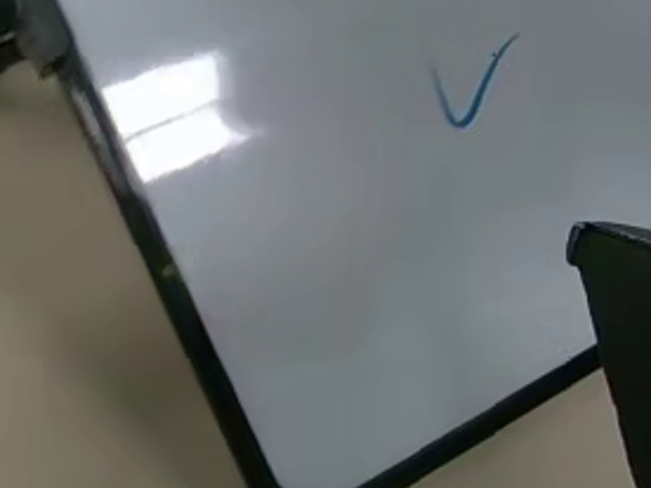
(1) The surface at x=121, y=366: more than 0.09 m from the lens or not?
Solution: Yes
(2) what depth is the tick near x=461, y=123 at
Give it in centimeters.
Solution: 19.5 cm, roughly.
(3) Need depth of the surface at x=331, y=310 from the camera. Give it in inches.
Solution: Roughly 7.1 in from the viewpoint.
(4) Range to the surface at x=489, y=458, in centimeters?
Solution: The depth is 18.8 cm.
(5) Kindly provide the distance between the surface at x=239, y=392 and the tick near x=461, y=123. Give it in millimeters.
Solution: Somewhere around 71 mm.
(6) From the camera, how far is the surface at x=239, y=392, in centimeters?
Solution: Looks like 17.1 cm.
